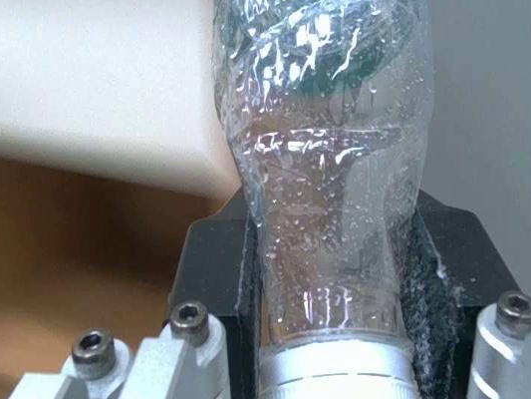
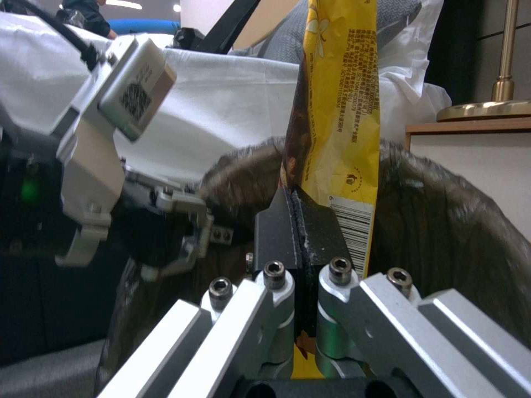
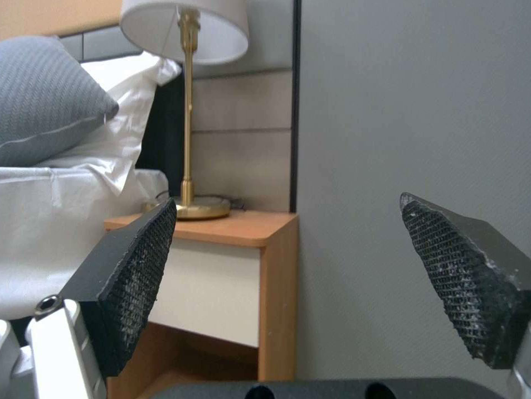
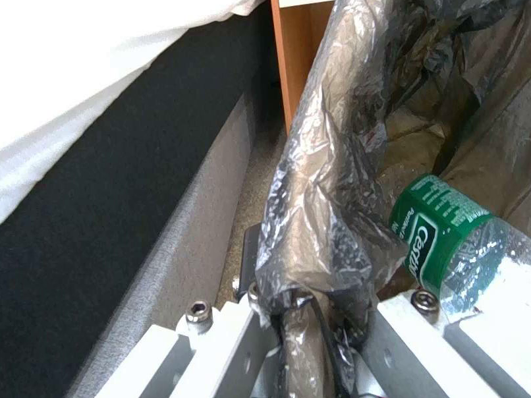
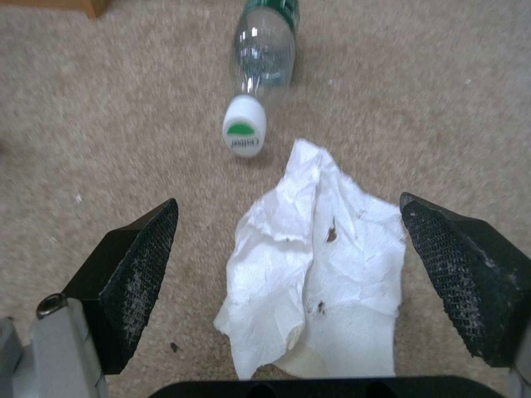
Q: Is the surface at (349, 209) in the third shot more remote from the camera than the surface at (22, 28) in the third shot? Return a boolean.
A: false
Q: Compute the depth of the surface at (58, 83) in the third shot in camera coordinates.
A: 20.6 inches
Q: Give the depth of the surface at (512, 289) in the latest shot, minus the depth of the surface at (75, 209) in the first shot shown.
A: -21.4 inches
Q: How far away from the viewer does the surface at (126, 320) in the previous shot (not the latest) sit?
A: 14.2 inches
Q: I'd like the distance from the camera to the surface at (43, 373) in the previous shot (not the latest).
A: 11.1 inches
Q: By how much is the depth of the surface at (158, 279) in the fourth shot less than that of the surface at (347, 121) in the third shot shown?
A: 9.7 inches
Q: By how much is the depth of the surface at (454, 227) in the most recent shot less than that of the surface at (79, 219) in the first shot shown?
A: 20.8 inches
